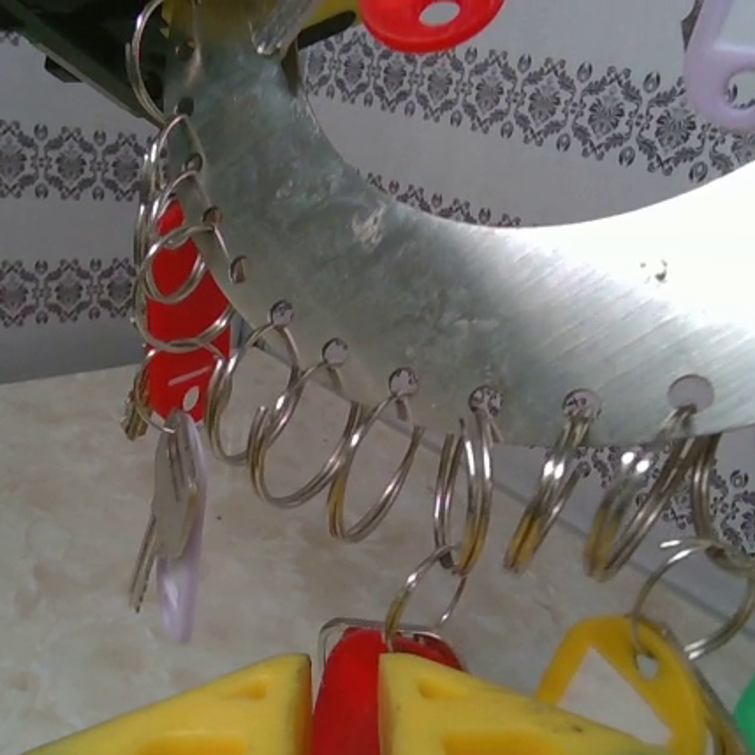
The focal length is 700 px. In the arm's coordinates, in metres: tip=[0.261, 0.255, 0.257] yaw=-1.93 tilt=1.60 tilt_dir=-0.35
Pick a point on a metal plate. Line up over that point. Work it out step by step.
Metal plate: at (484, 296)
Going straight down, the gripper lands: below the image
Gap right in the image ≈ 0.008 m
Gap up in the image ≈ 0.014 m
Image right, in the arm's axes = (cos(yaw), sin(yaw)) = (cos(-1.93), sin(-1.93)) = (-0.352, -0.936)
Image up, in the arm's axes = (-sin(yaw), cos(yaw)) = (0.936, -0.352)
Move = gap right · image right + gap up · image up = 0.008 · (-0.352, -0.936) + 0.014 · (0.936, -0.352) = (0.010, -0.012) m
New position = tip + move = (0.261, 0.255) + (0.010, -0.012) = (0.271, 0.243) m
Distance to move = √(0.010² + (-0.012)²) = 0.016 m
Lined up to begin with (within 0.02 m)? 0.016 < 0.02, so yes
